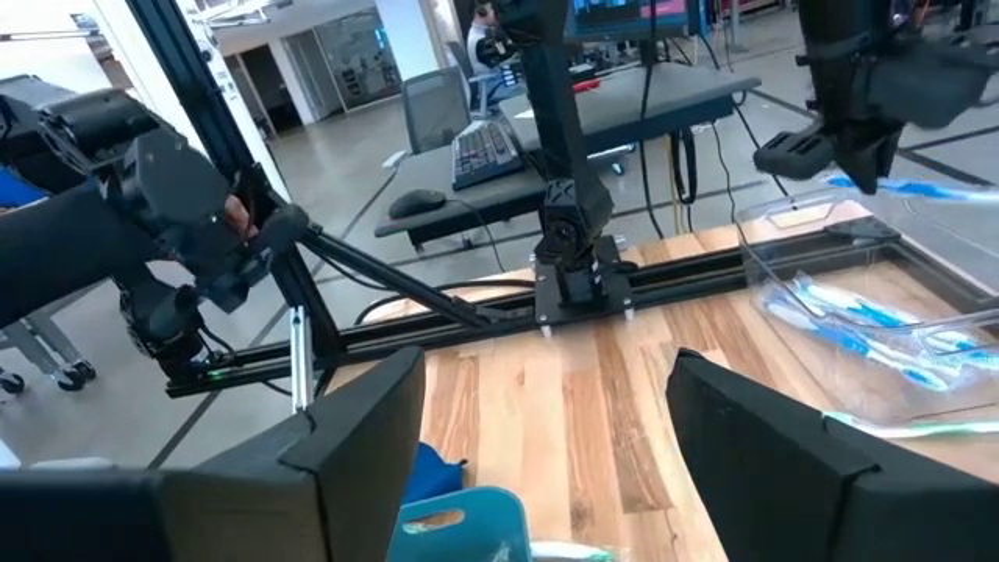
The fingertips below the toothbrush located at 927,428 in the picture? no
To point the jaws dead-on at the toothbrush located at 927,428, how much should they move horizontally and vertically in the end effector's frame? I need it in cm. right 32.8 / down 19.2
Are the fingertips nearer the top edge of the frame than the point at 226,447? yes
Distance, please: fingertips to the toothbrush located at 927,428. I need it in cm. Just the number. 44.8
